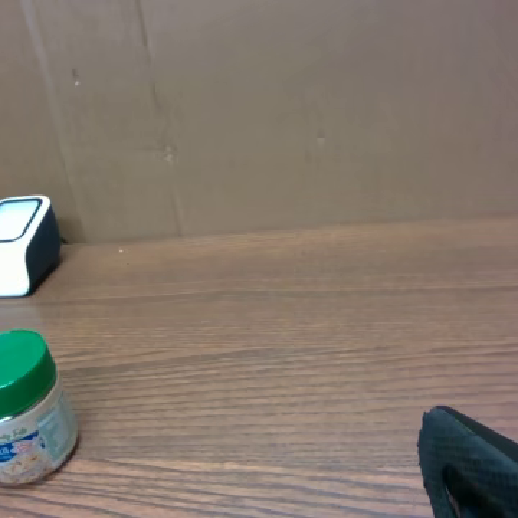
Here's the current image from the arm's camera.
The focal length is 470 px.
The gripper's remaining advance to be level with the jar @ x=5, y=389 is 14.8 cm.
The side of the gripper that the jar @ x=5, y=389 is on is the left.
